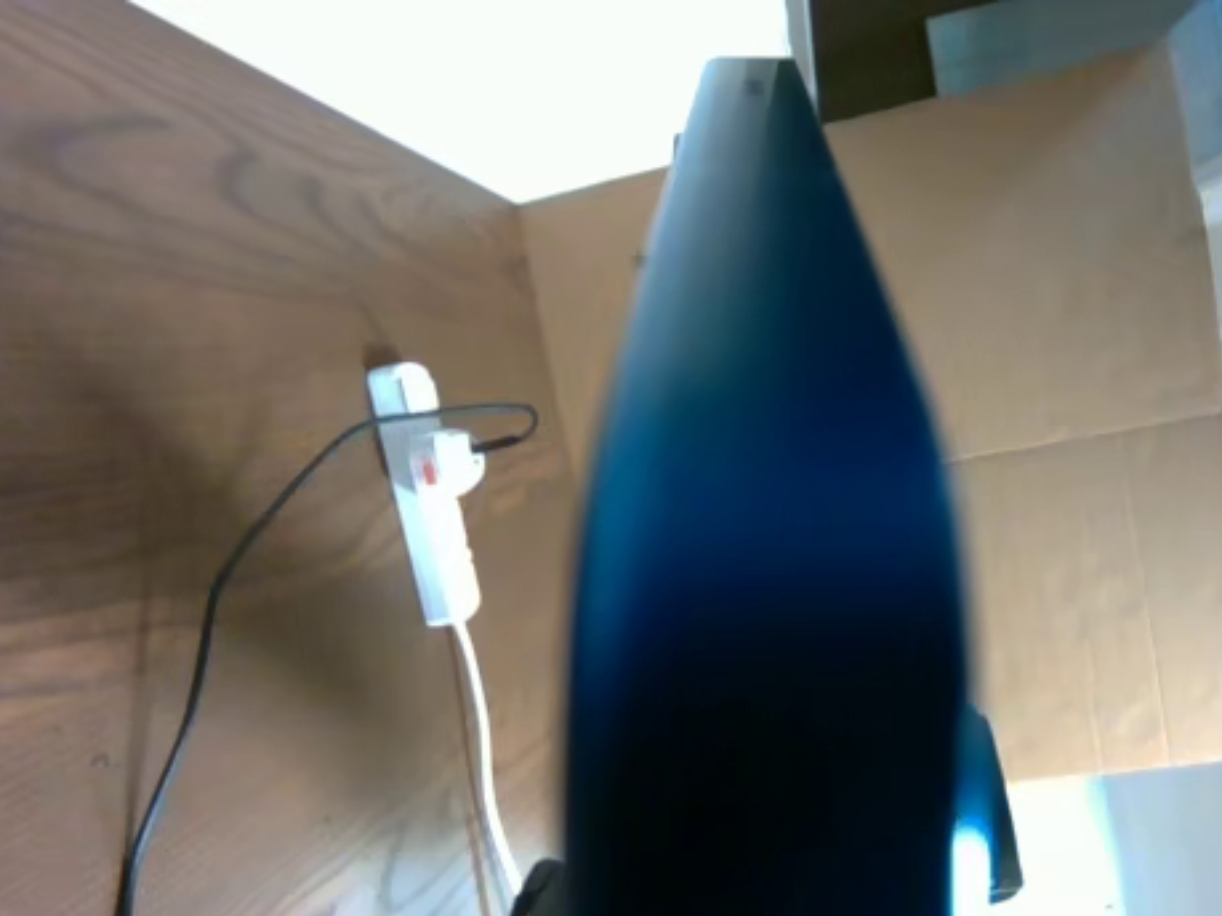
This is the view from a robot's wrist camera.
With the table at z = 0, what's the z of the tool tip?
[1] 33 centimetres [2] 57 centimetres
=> 1
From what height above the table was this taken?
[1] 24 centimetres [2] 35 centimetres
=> 2
